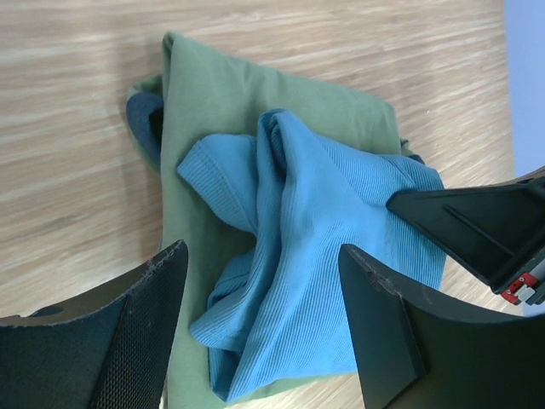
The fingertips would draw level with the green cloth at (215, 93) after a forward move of 8 centimeters.
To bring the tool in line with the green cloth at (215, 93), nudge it left.
